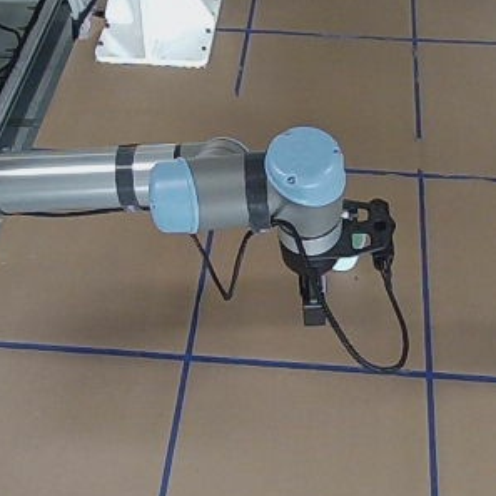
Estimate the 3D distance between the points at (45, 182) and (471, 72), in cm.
100.2
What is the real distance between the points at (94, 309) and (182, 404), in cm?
23.7
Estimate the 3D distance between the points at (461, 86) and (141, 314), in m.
0.84
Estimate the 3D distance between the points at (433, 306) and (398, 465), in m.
0.27
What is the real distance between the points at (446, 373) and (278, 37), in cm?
85.7
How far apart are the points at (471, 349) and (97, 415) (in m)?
0.61
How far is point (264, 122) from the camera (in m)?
1.32
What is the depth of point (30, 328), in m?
1.05
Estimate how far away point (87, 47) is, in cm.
144.4
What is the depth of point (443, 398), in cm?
98.4
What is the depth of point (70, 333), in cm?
104.9
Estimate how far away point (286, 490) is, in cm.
91.0
